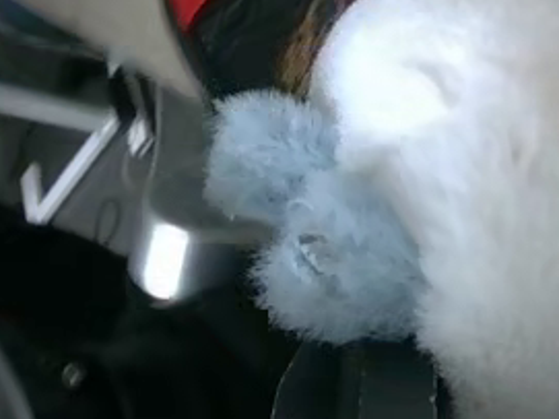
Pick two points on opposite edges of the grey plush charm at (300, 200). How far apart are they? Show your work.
Actual span ≈ 2.4 cm
Endpoints: (246, 94), (370, 336)
Apparent span = √((370 - 246)² + (336 - 94)²) = 272 px
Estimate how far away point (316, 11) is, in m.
0.158
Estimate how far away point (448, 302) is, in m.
0.064
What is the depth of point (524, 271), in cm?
6.3
